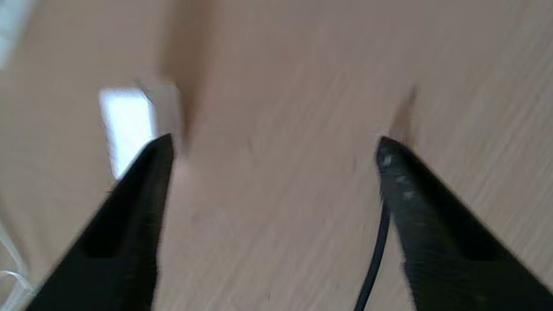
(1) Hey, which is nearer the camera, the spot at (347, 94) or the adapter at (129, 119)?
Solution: The adapter at (129, 119) is in front.
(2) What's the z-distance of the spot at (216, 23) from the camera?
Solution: It's 25.1 centimetres away.
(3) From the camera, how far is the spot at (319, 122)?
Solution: It's 24.6 centimetres away.
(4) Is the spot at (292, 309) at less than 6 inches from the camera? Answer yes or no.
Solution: no
